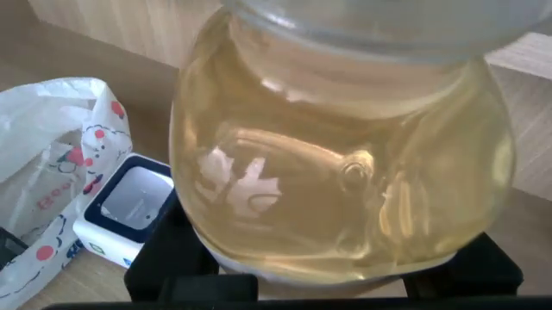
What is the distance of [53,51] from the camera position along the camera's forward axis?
0.662 meters

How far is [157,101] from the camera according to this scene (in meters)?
0.555

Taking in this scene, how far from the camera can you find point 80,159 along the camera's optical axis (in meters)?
0.432

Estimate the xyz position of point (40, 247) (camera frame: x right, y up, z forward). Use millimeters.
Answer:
(-236, -94, 281)

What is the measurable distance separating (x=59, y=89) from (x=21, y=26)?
43.8 cm

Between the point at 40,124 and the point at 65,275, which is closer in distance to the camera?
the point at 65,275

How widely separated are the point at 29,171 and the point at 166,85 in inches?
11.31

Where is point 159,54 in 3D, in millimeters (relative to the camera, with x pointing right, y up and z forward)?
(-244, 211, 591)

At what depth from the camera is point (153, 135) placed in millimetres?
487

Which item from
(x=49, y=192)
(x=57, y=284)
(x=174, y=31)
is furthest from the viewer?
(x=174, y=31)

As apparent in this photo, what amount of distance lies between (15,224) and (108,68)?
387 millimetres

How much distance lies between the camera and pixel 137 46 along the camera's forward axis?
0.610 meters

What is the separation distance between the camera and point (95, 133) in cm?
37.8

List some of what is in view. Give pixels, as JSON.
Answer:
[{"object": "bottle", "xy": [335, 164]}]

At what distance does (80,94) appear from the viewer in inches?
16.45

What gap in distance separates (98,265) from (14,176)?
0.196 metres

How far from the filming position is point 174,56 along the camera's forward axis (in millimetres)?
570

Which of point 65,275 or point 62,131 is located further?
point 62,131
